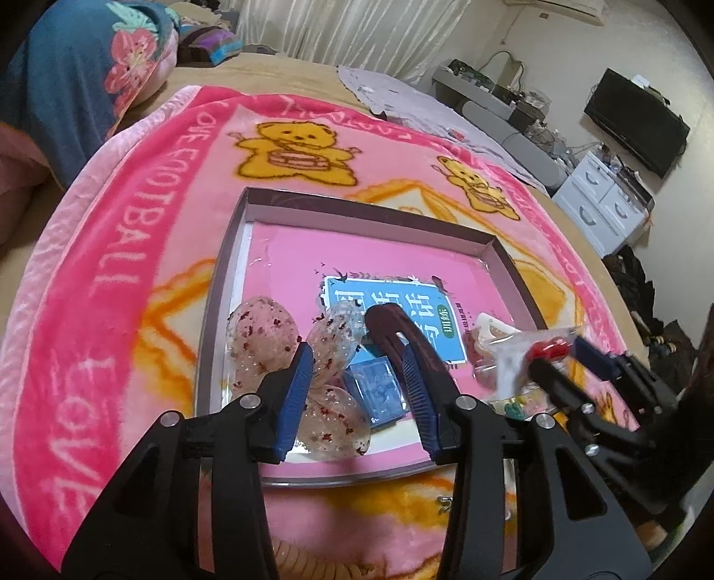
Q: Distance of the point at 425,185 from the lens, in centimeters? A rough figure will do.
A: 42
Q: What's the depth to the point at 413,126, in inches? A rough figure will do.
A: 24
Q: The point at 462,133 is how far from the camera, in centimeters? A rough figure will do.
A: 83
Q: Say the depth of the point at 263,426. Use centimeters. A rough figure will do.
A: 7
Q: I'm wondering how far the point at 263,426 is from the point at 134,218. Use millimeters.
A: 255
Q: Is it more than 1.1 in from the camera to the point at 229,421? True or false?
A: true
